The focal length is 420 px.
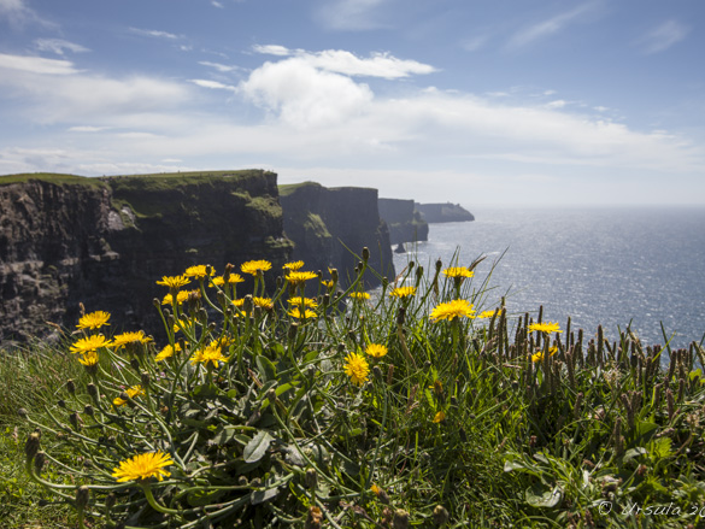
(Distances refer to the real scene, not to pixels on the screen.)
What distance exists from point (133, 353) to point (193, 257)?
59301mm

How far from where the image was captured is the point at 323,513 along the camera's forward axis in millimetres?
1517

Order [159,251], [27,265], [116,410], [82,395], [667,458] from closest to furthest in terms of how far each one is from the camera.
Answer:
[667,458]
[116,410]
[82,395]
[27,265]
[159,251]

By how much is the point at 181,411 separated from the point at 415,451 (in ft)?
3.45

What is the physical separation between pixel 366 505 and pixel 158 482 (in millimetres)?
778

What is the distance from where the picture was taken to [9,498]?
2372mm

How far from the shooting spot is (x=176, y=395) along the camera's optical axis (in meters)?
1.91

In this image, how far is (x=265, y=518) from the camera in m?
1.71

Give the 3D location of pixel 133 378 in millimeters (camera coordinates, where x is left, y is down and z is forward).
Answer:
(1374, 717, 2557)

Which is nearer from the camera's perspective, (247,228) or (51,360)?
(51,360)

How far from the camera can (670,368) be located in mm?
2152

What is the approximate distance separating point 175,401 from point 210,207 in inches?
2510

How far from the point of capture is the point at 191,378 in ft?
6.81

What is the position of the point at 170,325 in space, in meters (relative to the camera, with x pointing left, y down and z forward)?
(1.08, 0.36, 2.43)

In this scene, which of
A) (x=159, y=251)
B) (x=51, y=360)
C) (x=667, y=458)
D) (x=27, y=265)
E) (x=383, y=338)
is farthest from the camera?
(x=159, y=251)

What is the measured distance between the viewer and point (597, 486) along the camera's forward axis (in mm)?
1609

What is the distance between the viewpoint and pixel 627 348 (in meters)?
2.48

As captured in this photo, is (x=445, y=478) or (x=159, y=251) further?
(x=159, y=251)

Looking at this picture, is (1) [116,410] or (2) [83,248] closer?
(1) [116,410]

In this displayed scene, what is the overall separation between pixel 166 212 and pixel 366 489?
205ft

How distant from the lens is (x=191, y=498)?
1541 millimetres

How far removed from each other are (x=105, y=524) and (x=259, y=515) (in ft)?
1.97

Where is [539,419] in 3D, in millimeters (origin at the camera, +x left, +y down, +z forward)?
(-939, 784, 2119)
